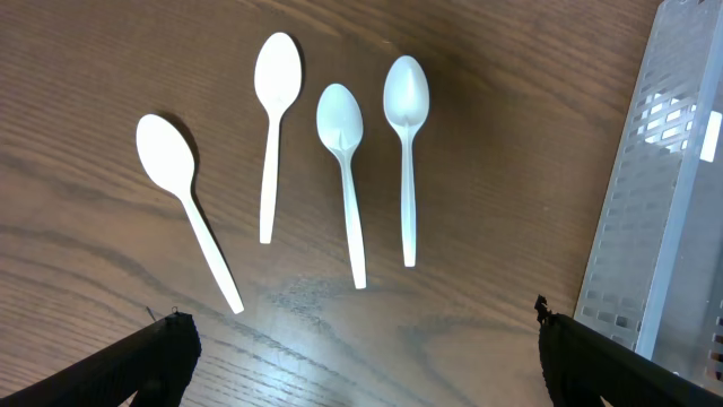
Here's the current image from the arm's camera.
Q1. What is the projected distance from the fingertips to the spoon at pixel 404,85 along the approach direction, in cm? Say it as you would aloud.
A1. Twenty-three centimetres

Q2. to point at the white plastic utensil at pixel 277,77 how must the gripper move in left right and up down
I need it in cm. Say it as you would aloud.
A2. Left: seven centimetres / up: three centimetres

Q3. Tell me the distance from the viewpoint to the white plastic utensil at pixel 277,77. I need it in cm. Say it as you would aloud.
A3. Thirty centimetres

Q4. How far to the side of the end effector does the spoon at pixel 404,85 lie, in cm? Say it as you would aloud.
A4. Right: three centimetres

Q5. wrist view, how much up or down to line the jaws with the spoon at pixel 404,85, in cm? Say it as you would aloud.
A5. Up: three centimetres

